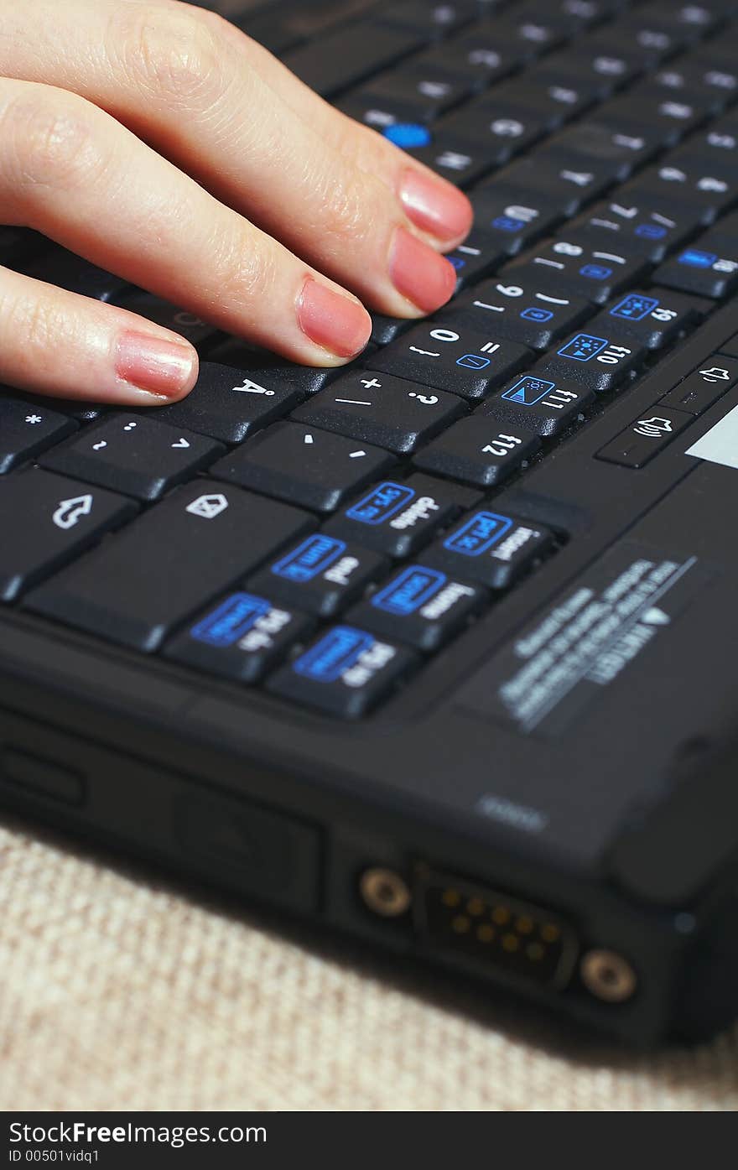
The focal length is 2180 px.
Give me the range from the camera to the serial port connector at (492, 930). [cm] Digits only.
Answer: 21.5
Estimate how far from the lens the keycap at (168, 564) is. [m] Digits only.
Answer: 0.239
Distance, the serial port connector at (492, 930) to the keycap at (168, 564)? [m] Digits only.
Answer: 0.056
